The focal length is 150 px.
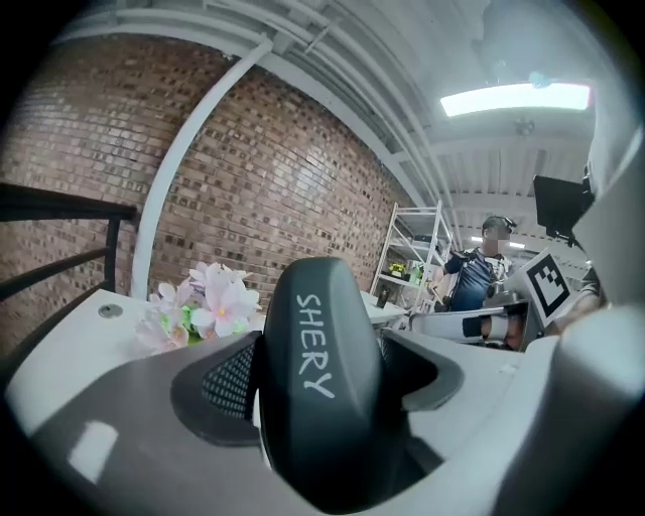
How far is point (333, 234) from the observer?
1.406 metres

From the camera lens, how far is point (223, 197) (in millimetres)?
842

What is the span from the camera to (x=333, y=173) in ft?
4.220

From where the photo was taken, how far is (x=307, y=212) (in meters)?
1.215

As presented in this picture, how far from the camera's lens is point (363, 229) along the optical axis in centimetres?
164.0

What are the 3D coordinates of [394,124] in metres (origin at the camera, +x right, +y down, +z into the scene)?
(0.769, -1.420, 1.222)

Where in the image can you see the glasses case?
(320, 373)

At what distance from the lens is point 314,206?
4.075ft

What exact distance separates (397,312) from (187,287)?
1424mm

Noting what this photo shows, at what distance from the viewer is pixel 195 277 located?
0.622 ft

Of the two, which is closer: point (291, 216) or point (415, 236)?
point (291, 216)

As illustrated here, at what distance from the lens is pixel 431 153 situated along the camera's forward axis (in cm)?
137.8

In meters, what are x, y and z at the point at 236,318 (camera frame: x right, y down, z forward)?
(-0.112, 0.080, 0.174)

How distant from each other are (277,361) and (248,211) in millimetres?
1070

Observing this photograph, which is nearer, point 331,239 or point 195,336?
point 195,336

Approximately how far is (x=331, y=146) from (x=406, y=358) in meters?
1.576

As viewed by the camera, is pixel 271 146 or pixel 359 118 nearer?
pixel 271 146

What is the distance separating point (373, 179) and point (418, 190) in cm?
137.6
